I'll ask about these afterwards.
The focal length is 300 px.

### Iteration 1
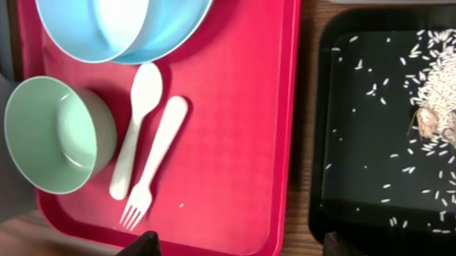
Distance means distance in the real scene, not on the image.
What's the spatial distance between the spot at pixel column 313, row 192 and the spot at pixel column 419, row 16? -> About 160 millimetres
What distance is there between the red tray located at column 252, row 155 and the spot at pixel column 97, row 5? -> About 216 millimetres

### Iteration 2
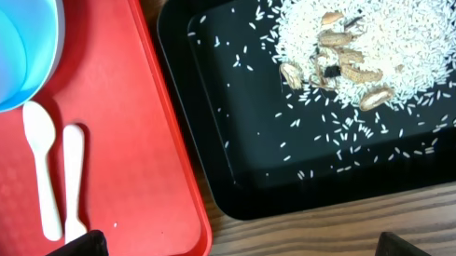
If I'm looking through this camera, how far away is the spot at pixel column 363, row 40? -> About 229 millimetres
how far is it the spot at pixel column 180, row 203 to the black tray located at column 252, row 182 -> About 78 millimetres
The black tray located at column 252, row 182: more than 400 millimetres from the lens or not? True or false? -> False
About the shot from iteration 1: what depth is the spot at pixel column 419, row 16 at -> About 219 millimetres
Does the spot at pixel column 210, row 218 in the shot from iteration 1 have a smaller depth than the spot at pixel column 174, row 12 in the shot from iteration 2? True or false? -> False
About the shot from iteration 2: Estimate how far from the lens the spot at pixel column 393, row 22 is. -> About 224 millimetres
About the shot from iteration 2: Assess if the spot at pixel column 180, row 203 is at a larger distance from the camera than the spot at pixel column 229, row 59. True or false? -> True
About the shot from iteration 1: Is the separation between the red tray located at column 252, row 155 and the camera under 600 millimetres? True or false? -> True
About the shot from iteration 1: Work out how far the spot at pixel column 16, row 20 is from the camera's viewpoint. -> About 354 millimetres
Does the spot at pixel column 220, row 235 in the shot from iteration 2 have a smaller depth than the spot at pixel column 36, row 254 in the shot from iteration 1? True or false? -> True
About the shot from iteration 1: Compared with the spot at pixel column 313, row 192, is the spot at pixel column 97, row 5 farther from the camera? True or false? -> True
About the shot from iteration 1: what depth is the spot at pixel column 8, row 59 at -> About 346 millimetres
